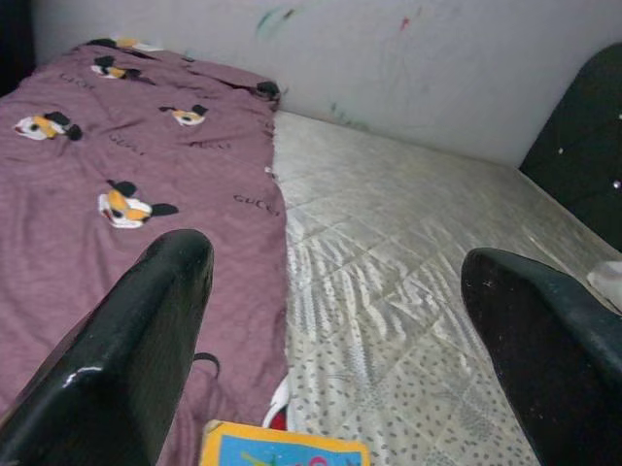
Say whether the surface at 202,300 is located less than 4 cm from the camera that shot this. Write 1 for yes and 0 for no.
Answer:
0
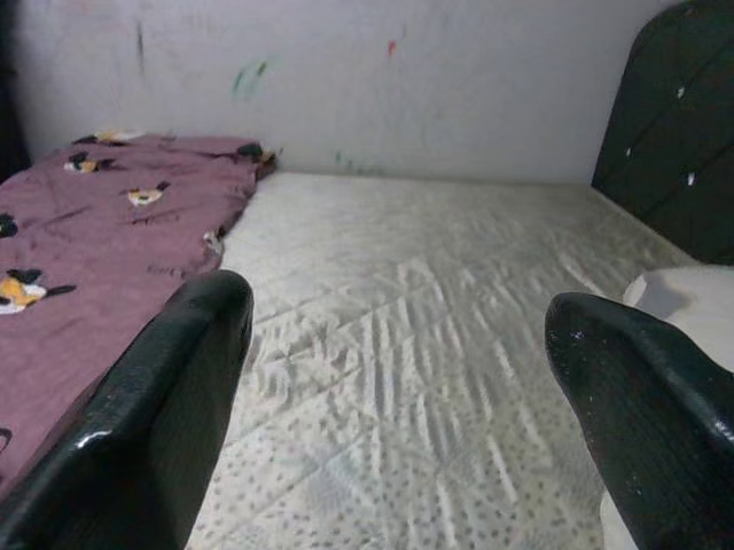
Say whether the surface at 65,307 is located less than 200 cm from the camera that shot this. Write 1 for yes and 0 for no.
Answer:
1
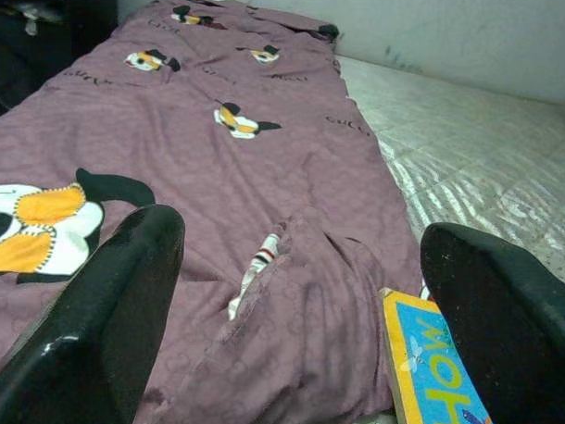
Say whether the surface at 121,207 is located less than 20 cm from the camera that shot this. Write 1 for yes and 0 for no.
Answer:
0
